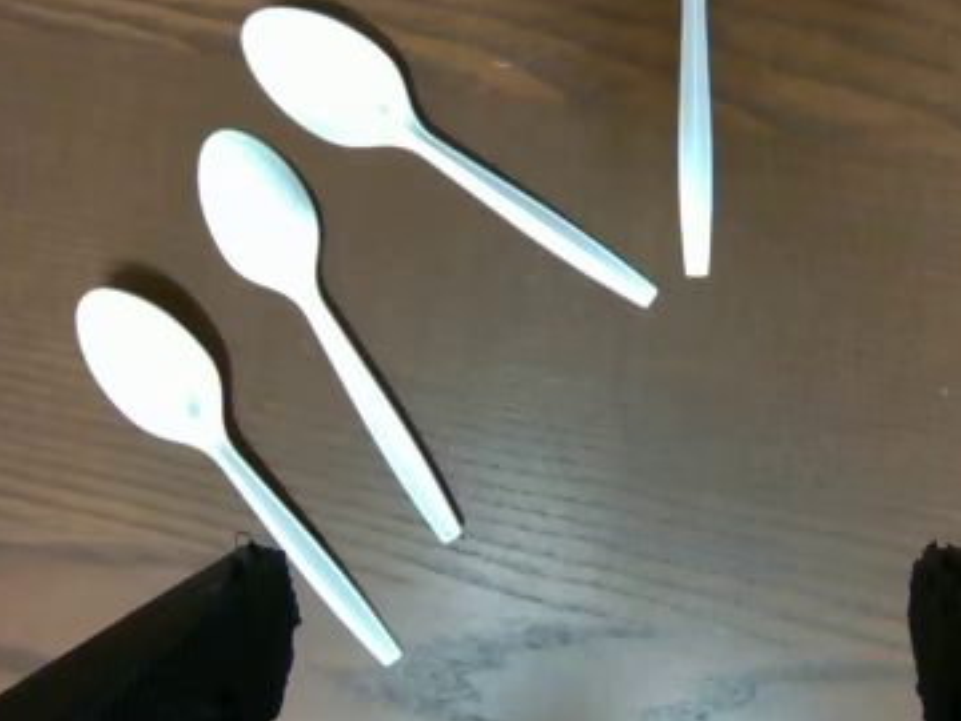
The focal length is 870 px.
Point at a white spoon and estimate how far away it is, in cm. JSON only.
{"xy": [260, 214], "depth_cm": 30.8}
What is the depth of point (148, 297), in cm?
31.5
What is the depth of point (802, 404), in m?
0.31
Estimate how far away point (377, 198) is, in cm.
31.1
